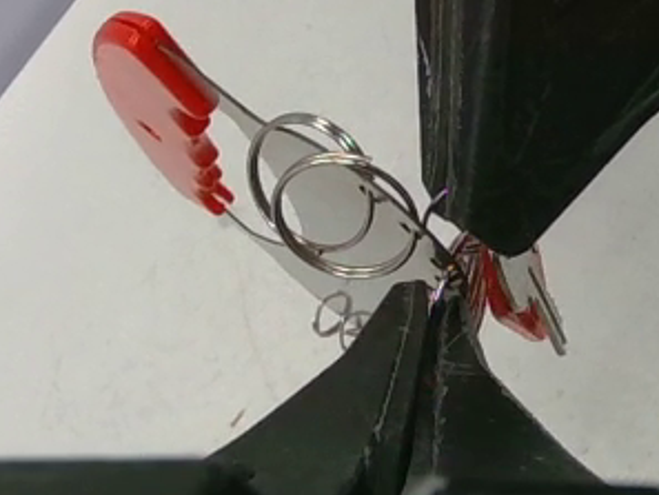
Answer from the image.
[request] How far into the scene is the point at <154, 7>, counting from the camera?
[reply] 681 mm
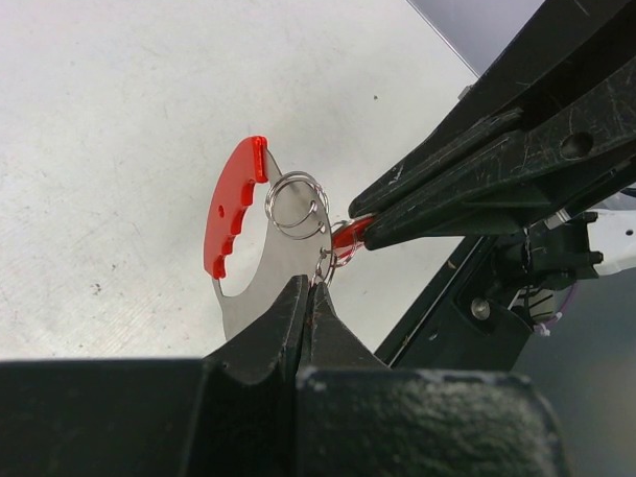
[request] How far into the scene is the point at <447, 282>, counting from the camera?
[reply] 557 mm
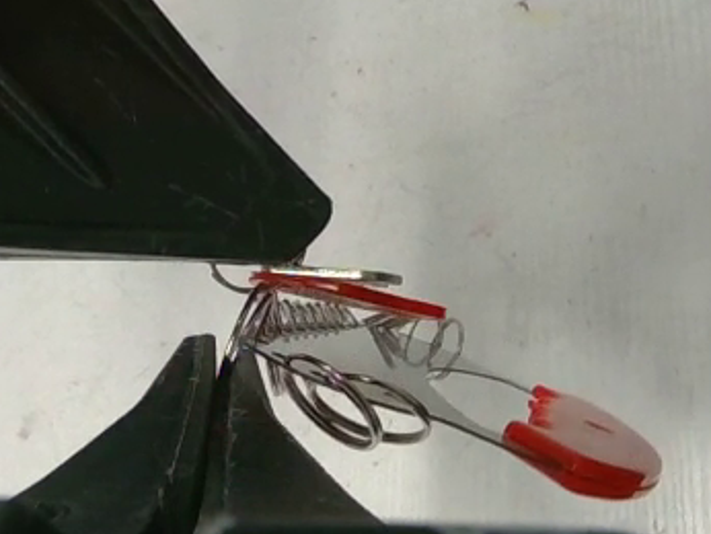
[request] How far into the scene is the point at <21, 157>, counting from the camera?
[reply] 118 mm
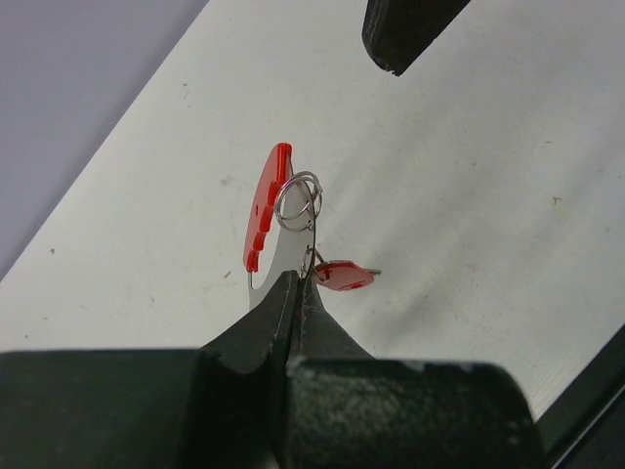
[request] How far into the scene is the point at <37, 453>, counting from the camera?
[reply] 29 mm
